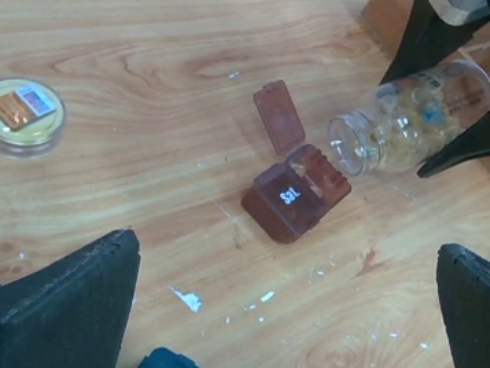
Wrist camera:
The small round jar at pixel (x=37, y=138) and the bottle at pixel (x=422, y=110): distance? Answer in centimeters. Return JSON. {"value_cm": 19.5}
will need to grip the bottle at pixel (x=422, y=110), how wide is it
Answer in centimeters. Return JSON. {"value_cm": 4.6}
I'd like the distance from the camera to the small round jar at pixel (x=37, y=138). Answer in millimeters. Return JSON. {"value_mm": 252}
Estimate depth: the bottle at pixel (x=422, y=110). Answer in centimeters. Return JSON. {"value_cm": 29.0}
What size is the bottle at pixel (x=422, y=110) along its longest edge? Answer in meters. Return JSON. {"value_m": 0.101}
